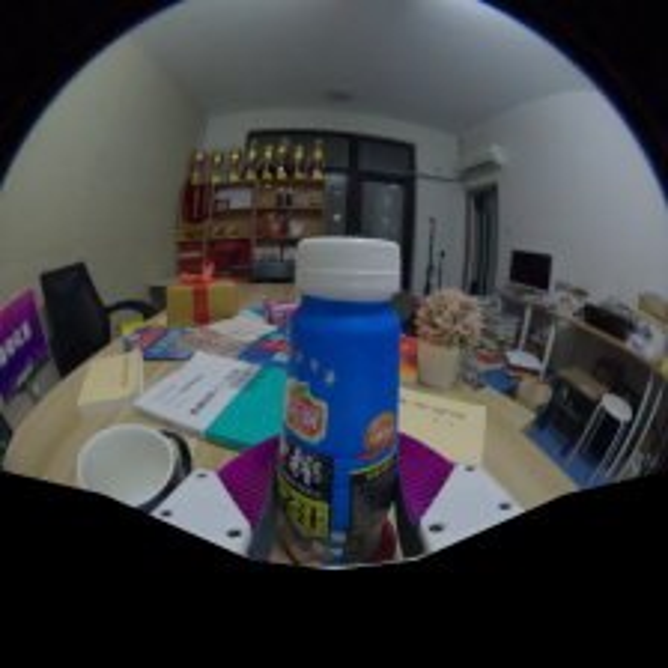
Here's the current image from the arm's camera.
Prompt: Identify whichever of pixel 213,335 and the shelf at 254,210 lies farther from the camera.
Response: the shelf at 254,210

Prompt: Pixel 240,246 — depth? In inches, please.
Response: roughly 111.2 inches

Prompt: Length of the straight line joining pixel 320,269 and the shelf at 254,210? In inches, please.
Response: roughly 120.0 inches

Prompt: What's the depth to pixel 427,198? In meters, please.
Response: roughly 3.180 meters

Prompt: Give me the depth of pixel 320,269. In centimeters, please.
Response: roughly 8.2 centimeters

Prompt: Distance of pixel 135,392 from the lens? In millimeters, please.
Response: roughly 295 millimeters

